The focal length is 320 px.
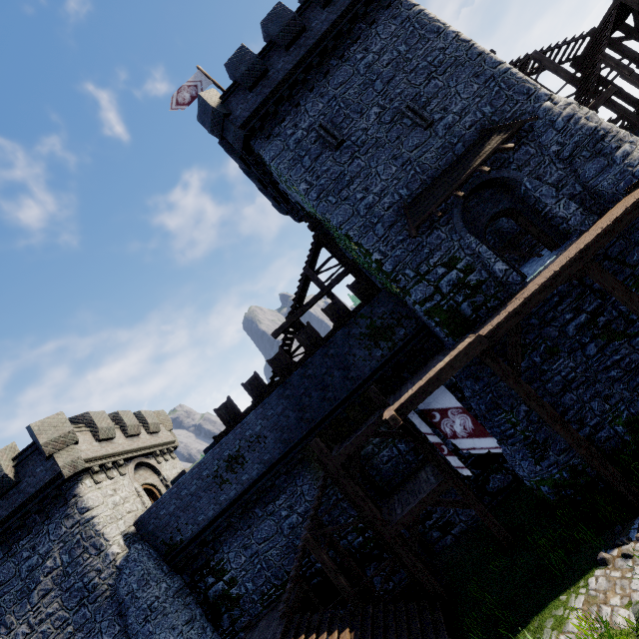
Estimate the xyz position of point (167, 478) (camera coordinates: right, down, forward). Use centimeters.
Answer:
(-1022, 1069, 2145)

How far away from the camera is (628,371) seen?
10.7 meters

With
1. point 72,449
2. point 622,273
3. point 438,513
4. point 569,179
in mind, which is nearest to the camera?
point 622,273

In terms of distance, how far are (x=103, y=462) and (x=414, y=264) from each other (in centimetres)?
1900

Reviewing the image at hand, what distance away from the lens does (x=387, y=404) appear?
12.1 m

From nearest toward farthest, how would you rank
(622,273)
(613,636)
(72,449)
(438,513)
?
(613,636) → (622,273) → (438,513) → (72,449)

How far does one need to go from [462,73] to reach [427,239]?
742 cm

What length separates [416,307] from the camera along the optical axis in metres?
13.7

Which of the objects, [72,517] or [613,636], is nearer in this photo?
[613,636]

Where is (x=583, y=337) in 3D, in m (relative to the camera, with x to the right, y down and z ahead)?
(9.32, 0.65, 11.27)

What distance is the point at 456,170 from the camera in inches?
521

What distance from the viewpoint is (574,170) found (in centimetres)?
1242

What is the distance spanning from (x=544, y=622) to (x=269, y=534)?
11.5 metres

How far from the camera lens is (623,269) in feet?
37.4

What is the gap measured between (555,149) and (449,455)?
12401 mm

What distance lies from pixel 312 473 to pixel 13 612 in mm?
14504

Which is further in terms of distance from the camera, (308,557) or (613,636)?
(308,557)

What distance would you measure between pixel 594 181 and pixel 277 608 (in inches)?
833

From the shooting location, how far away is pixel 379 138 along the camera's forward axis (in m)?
14.5

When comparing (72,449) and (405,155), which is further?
(72,449)

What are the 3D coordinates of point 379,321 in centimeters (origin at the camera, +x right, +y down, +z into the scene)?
(297, 12, 1572)

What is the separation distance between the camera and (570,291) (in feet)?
38.5

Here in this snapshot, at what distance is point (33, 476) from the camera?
50.3 feet
